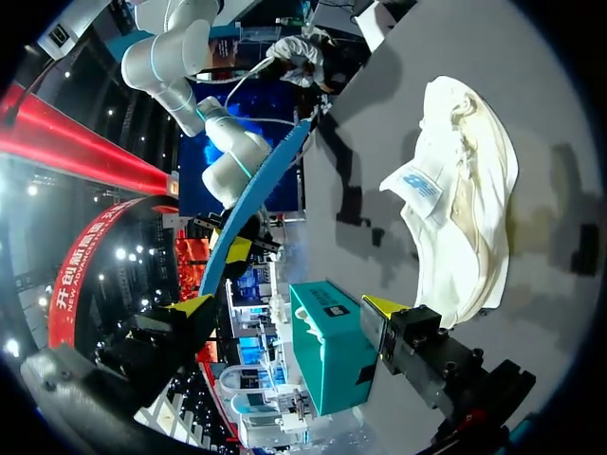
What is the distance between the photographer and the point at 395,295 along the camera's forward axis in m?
0.347

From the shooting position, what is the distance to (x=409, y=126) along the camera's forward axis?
0.902 feet

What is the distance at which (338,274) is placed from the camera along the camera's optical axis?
0.625 metres

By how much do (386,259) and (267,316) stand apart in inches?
286.55

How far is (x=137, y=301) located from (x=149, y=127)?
5.411 meters

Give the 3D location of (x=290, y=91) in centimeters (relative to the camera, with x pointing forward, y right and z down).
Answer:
(229.9, -8.9, -185.7)

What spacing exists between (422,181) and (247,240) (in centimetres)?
24.4

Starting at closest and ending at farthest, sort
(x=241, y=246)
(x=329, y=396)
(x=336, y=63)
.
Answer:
(x=241, y=246) → (x=329, y=396) → (x=336, y=63)

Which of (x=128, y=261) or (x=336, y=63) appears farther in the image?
(x=128, y=261)

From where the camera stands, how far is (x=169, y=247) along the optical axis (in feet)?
19.902

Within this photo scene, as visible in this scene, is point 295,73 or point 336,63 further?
point 295,73

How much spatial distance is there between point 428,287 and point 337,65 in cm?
167.3

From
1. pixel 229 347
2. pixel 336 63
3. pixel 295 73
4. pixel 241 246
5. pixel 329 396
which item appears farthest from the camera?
pixel 229 347

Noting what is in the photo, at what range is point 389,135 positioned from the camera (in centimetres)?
33.3

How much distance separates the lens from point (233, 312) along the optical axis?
259.95 inches

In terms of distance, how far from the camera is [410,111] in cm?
26.2

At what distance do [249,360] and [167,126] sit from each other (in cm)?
901.0

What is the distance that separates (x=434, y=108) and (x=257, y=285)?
7.502 m

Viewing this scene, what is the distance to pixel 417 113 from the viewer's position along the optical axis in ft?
0.809

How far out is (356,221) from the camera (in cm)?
50.3

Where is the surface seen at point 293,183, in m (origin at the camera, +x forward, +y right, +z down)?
(2.620, -0.048, -0.578)

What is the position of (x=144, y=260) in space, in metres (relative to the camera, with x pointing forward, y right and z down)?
(4.857, -4.731, 1.029)

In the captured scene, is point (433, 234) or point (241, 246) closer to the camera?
point (433, 234)
